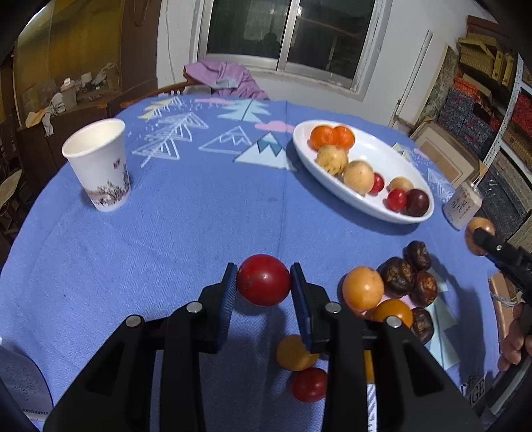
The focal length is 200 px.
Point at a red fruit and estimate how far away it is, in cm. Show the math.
Location: (263, 280)
Opposite edges: (257, 305), (270, 255)
Size in pixels = √((270 − 257)² + (305 − 255)²) = 52 px
Physical size ≈ 3.0 cm
Depth = focal length × physical size / size in pixels = 200 × 3.0 / 52 = 11.5 cm
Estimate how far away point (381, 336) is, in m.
0.060
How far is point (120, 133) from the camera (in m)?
0.142
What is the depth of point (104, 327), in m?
0.107
